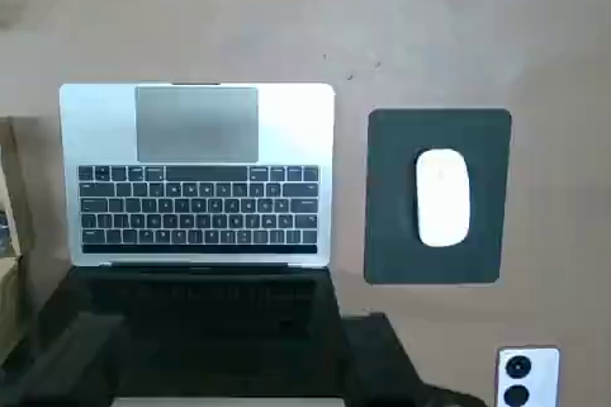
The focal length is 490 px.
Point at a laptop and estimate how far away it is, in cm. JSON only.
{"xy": [194, 175], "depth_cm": 56.1}
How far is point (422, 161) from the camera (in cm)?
54.8
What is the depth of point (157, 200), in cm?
56.6
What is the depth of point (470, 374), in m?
0.608
